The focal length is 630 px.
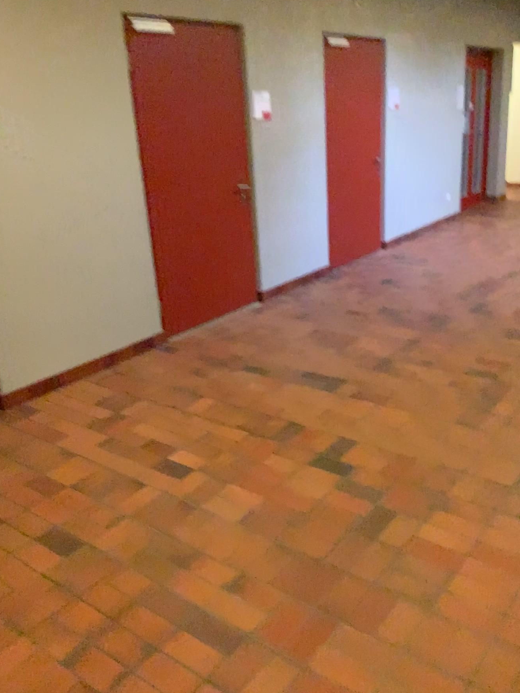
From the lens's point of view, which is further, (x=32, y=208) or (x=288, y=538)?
(x=32, y=208)

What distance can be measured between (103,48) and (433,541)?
3.33 meters

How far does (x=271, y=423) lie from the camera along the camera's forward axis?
10.9 ft

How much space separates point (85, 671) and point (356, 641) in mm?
810

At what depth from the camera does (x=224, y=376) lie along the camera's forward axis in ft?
13.0

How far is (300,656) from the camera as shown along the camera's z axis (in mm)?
1886

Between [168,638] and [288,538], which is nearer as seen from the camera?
[168,638]

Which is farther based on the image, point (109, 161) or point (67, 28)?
point (109, 161)

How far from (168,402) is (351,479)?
1.32 meters

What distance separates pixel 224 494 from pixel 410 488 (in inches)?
31.2

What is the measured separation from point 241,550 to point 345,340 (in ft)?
7.32

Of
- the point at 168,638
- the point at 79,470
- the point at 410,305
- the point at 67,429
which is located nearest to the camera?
the point at 168,638

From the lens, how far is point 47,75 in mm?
3514

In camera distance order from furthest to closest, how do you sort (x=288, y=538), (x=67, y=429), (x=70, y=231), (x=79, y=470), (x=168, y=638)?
(x=70, y=231) > (x=67, y=429) > (x=79, y=470) > (x=288, y=538) > (x=168, y=638)

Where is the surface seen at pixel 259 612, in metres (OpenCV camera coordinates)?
(0.00, 0.87, 2.07)

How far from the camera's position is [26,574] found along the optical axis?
91.5 inches

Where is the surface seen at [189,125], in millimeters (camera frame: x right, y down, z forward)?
(-516, -1600, 4501)

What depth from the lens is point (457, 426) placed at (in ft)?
10.3

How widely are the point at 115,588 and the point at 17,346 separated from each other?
1.90m

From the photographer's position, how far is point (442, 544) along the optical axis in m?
2.31

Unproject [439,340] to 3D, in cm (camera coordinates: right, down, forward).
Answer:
(121, -4, 421)

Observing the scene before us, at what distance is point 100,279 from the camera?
4074 millimetres

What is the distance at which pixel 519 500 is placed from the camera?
2.57 metres
